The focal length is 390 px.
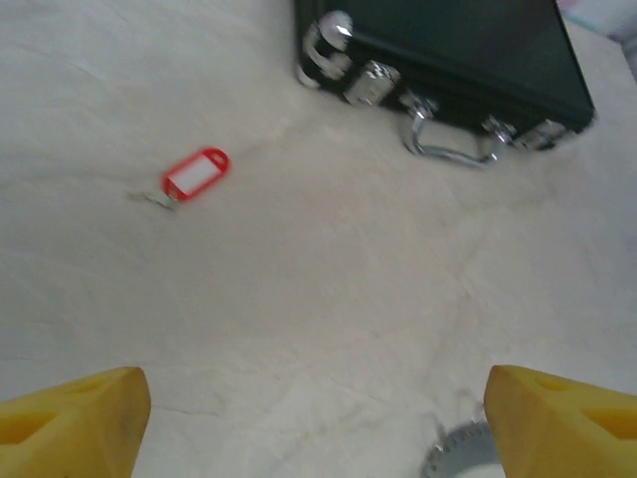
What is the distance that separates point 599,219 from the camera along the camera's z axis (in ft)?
1.446

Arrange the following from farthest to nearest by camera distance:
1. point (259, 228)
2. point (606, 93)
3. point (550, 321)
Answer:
1. point (606, 93)
2. point (550, 321)
3. point (259, 228)

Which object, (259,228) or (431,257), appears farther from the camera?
(431,257)

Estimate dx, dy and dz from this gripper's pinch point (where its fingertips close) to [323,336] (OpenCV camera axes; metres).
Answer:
(0.006, 0.026, 0.156)

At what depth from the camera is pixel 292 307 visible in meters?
0.246

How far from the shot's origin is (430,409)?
0.866 ft

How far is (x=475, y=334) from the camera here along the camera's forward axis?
0.996 feet

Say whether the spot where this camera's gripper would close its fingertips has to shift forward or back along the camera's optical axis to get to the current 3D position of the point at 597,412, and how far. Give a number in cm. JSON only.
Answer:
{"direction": "back", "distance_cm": 2.1}

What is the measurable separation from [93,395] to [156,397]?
13.7cm

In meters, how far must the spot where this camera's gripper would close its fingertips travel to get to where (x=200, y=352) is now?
0.139

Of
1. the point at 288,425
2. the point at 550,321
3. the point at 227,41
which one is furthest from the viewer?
the point at 550,321

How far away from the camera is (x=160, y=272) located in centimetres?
21.9

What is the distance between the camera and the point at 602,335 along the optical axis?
0.374 metres

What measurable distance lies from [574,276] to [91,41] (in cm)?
45.5

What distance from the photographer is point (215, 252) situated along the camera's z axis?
23.6cm

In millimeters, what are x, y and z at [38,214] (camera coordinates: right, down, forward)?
(-143, -13, 202)

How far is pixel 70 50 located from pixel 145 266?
145 millimetres

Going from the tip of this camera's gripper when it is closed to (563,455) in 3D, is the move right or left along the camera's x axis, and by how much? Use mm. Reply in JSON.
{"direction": "right", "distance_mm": 42}

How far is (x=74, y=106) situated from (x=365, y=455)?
271mm

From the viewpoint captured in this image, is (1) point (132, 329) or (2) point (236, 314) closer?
(1) point (132, 329)

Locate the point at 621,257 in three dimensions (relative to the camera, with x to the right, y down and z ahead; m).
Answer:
(0.347, 0.019, 0.435)

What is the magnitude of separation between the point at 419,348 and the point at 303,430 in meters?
0.103

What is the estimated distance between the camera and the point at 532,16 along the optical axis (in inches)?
15.19

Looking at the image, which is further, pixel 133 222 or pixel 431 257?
pixel 431 257

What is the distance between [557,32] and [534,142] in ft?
0.395

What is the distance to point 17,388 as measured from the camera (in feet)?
0.576

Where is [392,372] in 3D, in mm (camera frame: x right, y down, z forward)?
(53, 89, 261)
